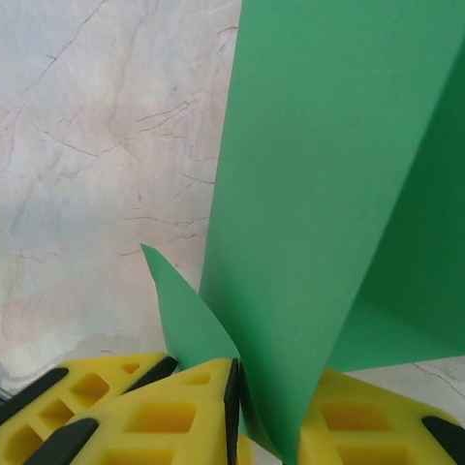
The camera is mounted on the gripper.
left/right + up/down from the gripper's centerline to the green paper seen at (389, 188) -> Right: 1.6 cm, then up: 5.6 cm.
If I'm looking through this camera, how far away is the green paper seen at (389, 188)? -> 4.8 cm.
